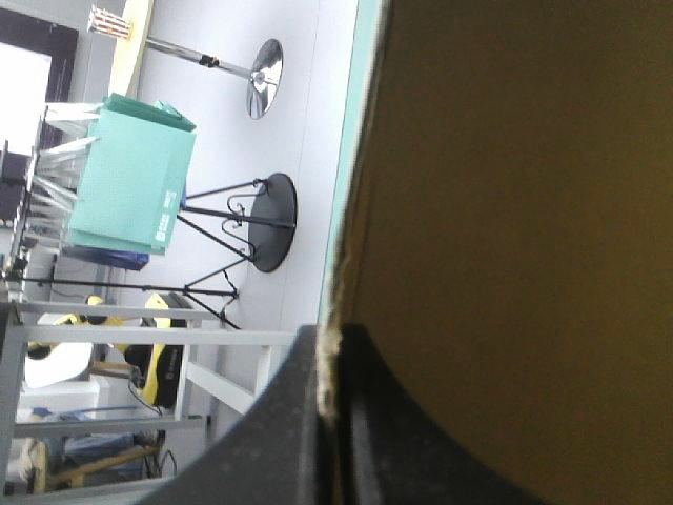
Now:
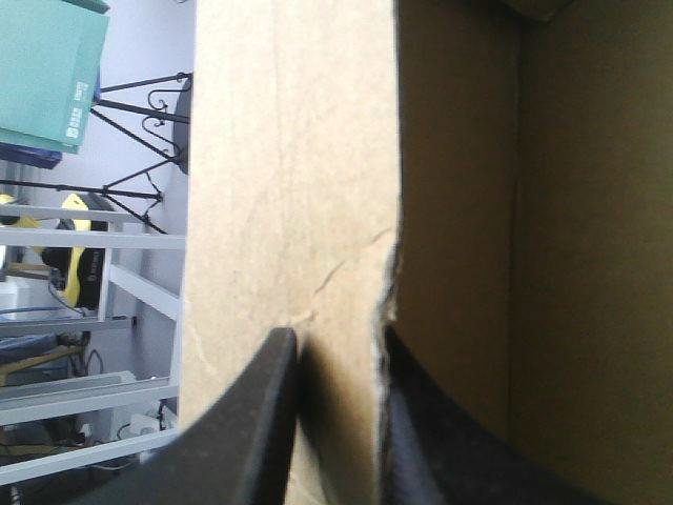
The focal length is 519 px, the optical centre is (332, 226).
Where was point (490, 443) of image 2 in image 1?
on the gripper
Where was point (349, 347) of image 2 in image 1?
moved
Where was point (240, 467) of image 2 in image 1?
on the gripper
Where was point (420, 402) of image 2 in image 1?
on the gripper
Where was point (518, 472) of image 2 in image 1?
on the gripper
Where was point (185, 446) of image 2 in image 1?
on the gripper
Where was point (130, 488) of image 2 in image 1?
on the gripper
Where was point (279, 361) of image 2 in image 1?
on the gripper
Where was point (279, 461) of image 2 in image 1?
on the gripper
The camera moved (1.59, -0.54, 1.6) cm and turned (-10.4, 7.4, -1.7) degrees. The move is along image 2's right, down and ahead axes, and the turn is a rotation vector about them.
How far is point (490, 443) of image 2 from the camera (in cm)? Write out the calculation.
Same point in image 1: it moves with the camera, so can't triangulate
Depth by eye ≈ 7.2 cm
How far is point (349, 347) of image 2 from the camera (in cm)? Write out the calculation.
Same point in image 1: it moved, so can't triangulate
Depth by eye ≈ 9.2 cm
